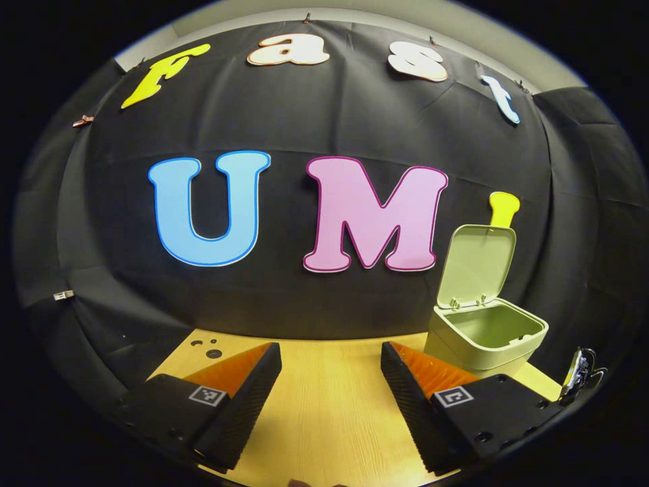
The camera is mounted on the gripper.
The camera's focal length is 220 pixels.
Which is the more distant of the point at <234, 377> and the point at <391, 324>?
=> the point at <391, 324>
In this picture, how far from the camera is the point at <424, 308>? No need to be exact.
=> 60 centimeters
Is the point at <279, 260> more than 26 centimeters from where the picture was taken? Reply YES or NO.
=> YES
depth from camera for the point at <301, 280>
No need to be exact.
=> 54 centimeters
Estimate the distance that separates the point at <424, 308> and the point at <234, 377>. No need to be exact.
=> 65 centimeters
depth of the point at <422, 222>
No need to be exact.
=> 52 centimeters
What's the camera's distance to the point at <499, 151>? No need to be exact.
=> 48 centimeters
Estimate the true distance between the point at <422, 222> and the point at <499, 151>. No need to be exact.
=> 44 centimeters
